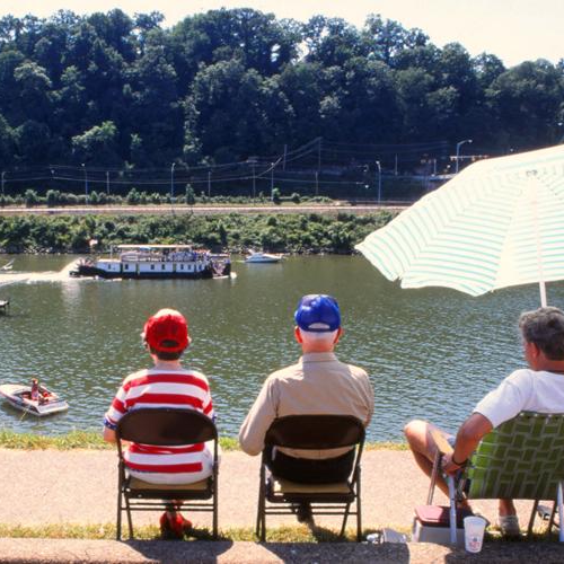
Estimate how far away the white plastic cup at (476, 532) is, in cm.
409.4
